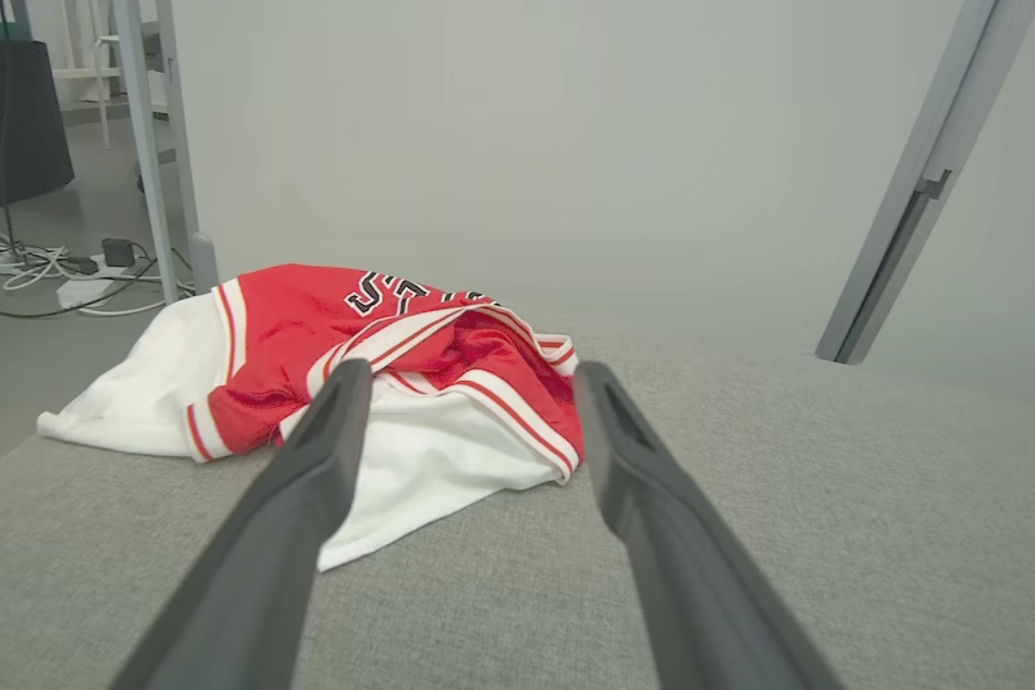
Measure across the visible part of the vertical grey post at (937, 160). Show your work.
Actual size ≈ 7.1 cm
Edge pixels: (905, 146), (960, 171)
Apparent size = √((960 − 905)² + (171 − 146)²) = 60 px
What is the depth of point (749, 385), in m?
0.387
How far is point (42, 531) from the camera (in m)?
0.236
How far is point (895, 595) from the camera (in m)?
0.230
